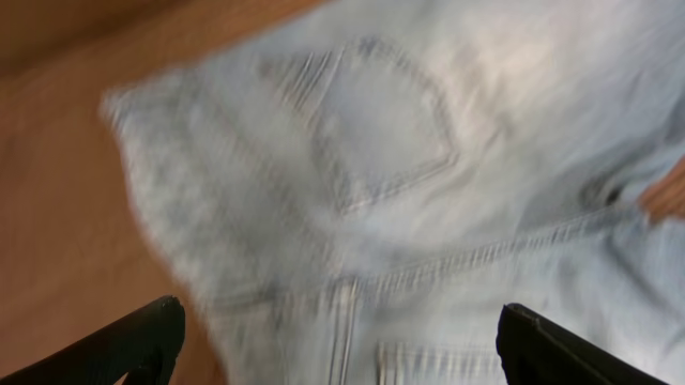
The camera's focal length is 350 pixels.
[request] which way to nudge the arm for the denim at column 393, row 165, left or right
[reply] right
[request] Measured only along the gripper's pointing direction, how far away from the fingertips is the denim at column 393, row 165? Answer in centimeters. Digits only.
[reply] 17.5
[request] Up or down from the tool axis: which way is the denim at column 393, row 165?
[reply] down
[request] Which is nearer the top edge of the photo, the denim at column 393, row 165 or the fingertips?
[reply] the denim at column 393, row 165
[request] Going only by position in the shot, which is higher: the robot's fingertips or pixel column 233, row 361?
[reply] the robot's fingertips
